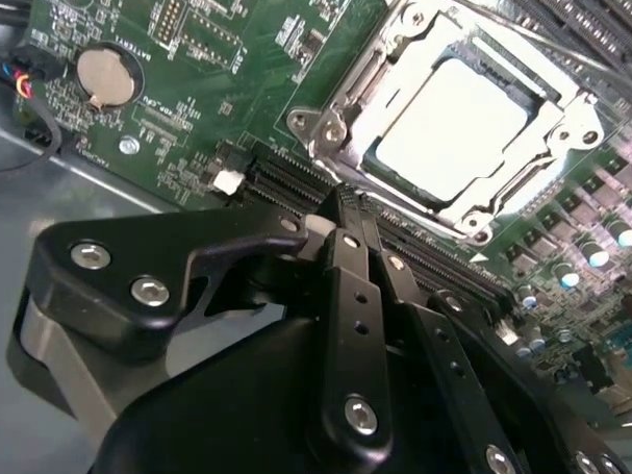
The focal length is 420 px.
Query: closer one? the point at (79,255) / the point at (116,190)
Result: the point at (79,255)
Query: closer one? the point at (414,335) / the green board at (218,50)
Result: the point at (414,335)
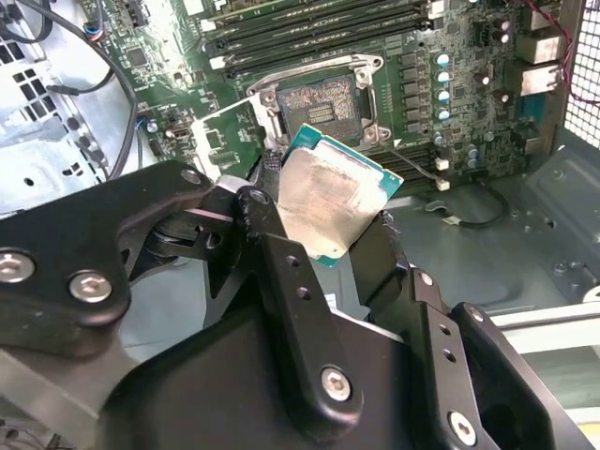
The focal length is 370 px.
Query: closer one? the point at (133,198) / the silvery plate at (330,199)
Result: the point at (133,198)
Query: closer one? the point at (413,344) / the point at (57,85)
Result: the point at (413,344)
